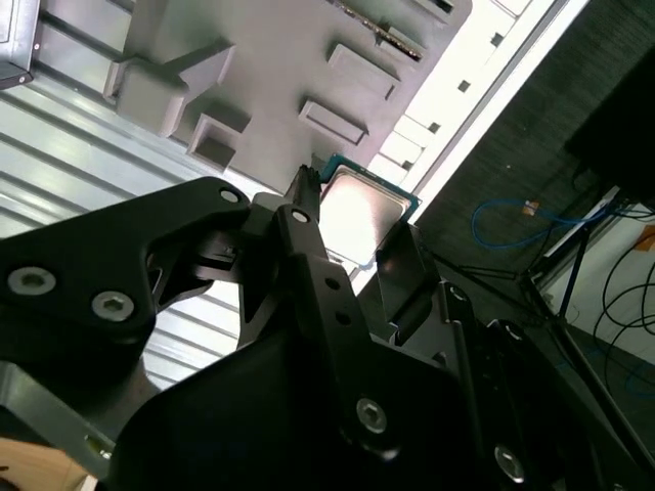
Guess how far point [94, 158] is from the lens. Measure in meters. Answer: Looks like 0.370 m.
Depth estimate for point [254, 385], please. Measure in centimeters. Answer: Its depth is about 7.0 cm.
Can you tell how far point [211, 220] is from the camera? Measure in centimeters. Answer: It's 10.2 cm away.
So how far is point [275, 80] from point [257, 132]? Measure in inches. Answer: Just about 1.8 in.
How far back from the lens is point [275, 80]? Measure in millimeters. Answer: Its depth is about 323 mm.
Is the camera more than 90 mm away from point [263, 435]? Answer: no
